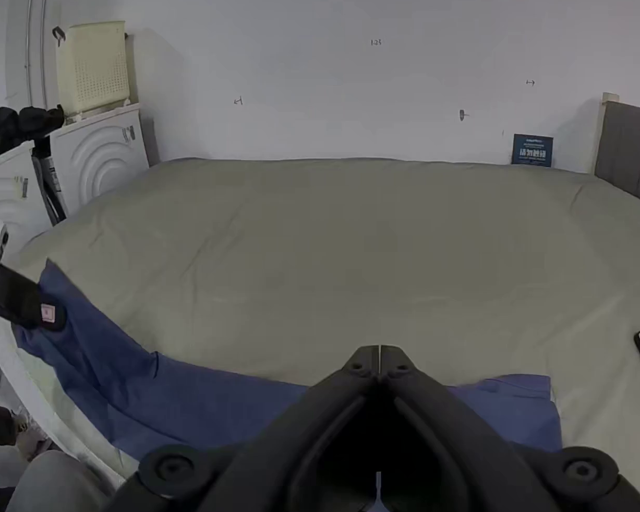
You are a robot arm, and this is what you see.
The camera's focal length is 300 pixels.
From the lens, the surface at 427,301 is about 42.2 cm away.
Measured from the camera, the surface at 571,435 is 20.1 cm away.
The 3D distance between the surface at 315,316 and the surface at 444,276 comes to 22.2 cm.
From where the picture was taken, the surface at 338,155 is about 122.2 cm away.
The distance from the camera to the surface at 444,276 is 46.3 cm.
As the crow flies, the surface at 427,301 to the surface at 182,323 is 38.1 cm.
In this photo, of the surface at 315,316 and the surface at 322,160, the one closer to the camera is the surface at 315,316.
Taking depth into account, the surface at 338,155 and the surface at 571,435 are 121.8 cm apart.
